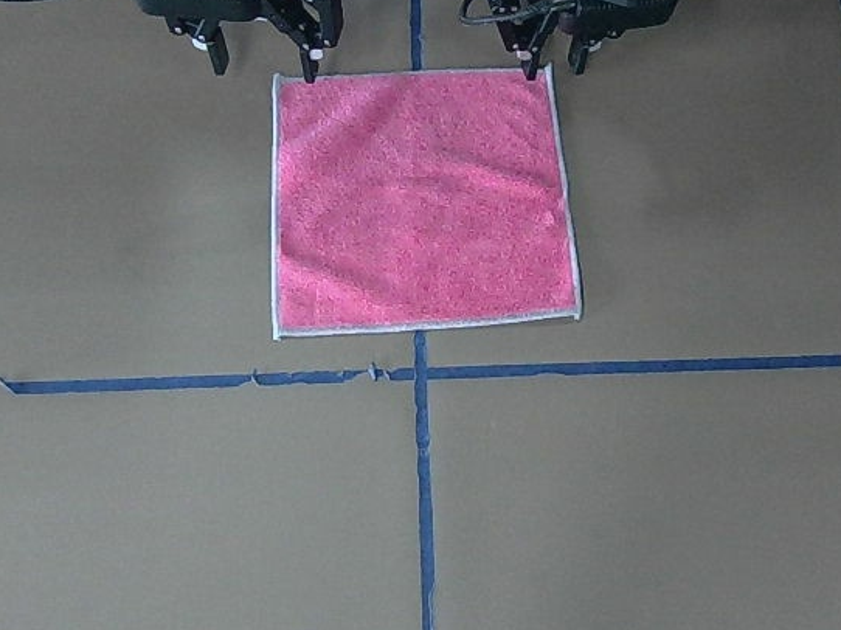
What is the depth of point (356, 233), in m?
0.880
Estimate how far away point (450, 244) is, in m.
0.877
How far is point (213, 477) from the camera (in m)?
0.793
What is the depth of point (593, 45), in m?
0.941
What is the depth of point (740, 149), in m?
0.927
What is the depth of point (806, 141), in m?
0.933
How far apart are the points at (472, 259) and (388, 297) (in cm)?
7.4
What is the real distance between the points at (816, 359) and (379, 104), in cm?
41.9
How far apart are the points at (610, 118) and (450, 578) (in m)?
0.409
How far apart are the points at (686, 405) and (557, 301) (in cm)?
12.9
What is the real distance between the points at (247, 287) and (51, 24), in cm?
31.7
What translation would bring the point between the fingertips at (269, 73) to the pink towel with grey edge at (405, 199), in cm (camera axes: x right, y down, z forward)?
11.6, 10.6, -1.4
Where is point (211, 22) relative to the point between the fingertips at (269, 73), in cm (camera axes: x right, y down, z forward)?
-3.2, -3.0, -6.3
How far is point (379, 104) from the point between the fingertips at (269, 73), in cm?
9.6
